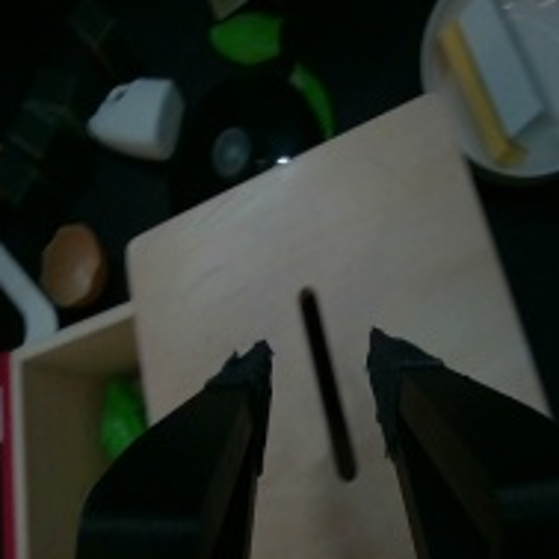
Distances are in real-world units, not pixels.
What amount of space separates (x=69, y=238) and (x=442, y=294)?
24.6cm

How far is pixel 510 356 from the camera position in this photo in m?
0.158

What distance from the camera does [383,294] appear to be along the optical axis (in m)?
0.174

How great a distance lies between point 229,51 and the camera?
34.1 centimetres

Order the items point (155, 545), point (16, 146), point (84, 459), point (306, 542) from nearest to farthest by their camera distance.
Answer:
point (155, 545)
point (306, 542)
point (84, 459)
point (16, 146)

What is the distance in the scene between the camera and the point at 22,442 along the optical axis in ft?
0.703

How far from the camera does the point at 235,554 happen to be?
4.15 inches

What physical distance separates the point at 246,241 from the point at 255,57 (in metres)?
0.176

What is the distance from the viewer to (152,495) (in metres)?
0.074

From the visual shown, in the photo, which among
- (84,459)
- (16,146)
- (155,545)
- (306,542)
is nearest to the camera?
(155,545)

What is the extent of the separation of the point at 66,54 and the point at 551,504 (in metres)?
0.412

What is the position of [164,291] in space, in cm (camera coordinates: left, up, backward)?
(4.8, -0.4, -19.7)

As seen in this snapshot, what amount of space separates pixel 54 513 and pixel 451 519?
0.190 metres

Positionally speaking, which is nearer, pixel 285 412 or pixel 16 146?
pixel 285 412

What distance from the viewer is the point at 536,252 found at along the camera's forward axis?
26.2cm

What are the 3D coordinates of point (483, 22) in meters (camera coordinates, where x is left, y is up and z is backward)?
(-0.121, 0.114, -0.276)

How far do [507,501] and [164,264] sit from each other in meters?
0.158

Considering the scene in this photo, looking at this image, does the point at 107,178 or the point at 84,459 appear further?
the point at 107,178

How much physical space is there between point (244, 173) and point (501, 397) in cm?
23.1

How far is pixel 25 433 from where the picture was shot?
0.217 meters

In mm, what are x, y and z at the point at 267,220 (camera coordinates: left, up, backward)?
(5, 18, -192)

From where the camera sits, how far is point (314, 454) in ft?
0.547

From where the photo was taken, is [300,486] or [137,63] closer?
[300,486]
